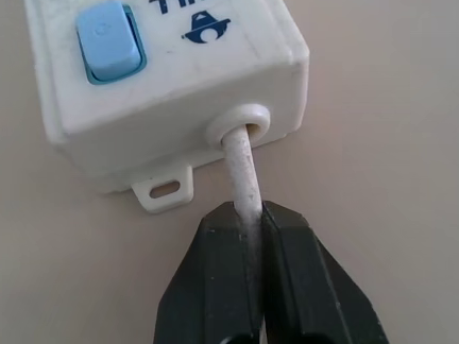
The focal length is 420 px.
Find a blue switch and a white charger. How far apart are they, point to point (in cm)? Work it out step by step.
Blue switch: pixel (113, 51), depth ≈ 8.9 cm
White charger: pixel (169, 46), depth ≈ 9.4 cm
Difference in the image plane ≈ 1.2 cm
Depth difference = 9.4 - 8.9 = 0.5 cm
Straight-line distance = √(difference in the image plane² + depth difference²) = √(1.2² + 0.5²) = 1.3 cm
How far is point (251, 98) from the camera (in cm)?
9.3
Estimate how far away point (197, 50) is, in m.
0.09
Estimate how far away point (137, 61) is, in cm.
9.1
